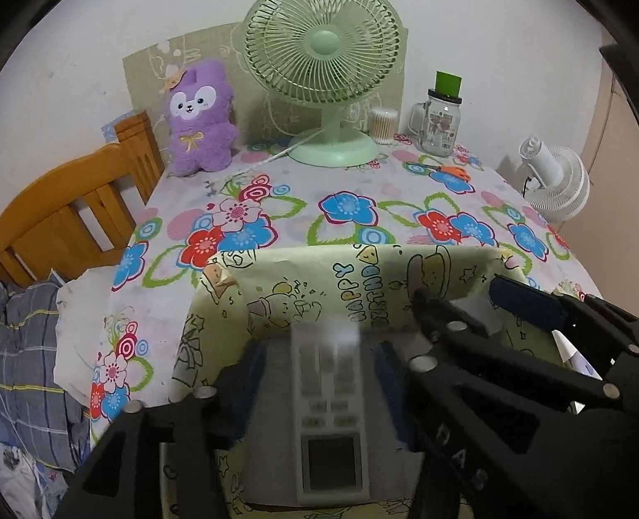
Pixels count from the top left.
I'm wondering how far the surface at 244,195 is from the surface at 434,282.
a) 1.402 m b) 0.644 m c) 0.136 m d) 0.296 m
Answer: d
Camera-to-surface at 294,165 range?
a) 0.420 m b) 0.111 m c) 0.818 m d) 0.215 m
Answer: a
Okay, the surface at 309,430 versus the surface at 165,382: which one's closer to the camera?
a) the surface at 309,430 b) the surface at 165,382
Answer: a
